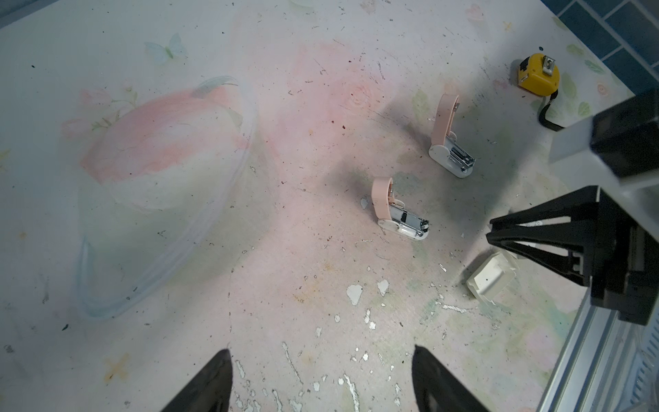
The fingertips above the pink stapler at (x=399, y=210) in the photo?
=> no
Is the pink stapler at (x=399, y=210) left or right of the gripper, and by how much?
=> right 92 millimetres
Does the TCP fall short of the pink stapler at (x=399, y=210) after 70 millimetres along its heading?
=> yes
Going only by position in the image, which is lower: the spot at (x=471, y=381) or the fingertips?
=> the spot at (x=471, y=381)
